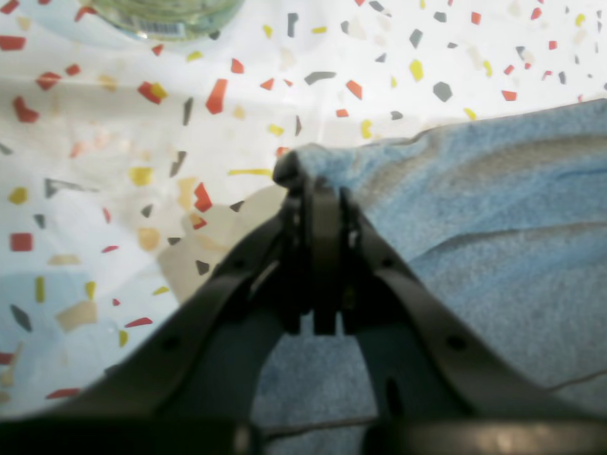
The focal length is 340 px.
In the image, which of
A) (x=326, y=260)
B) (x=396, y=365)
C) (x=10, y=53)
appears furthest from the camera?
(x=10, y=53)

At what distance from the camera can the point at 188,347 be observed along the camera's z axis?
0.204ft

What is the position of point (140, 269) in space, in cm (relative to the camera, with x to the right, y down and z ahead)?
(-9.0, 2.3, 19.4)

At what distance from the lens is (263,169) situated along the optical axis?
208 millimetres

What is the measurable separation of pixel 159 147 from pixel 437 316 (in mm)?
177

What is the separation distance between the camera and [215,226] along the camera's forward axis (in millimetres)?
202

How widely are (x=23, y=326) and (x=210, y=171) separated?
12.5 centimetres

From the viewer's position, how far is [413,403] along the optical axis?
0.066 metres

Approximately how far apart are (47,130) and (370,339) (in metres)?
0.192

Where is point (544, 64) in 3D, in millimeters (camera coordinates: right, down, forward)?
(185, -125, 255)

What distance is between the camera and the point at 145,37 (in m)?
0.190

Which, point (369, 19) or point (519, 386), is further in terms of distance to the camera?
point (369, 19)

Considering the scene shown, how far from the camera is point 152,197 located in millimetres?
194

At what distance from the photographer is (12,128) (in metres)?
0.177

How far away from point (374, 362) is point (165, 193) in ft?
0.503

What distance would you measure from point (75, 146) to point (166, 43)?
74 mm

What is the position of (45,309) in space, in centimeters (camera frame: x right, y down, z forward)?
(-13.4, 4.3, 18.3)

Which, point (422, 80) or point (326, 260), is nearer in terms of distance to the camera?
point (326, 260)

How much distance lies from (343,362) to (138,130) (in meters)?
0.167

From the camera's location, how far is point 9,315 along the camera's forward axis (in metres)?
0.179

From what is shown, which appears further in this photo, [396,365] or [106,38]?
[106,38]

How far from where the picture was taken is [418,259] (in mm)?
193

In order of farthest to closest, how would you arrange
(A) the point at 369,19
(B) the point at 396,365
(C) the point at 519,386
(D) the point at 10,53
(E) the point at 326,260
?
(A) the point at 369,19 → (D) the point at 10,53 → (E) the point at 326,260 → (B) the point at 396,365 → (C) the point at 519,386
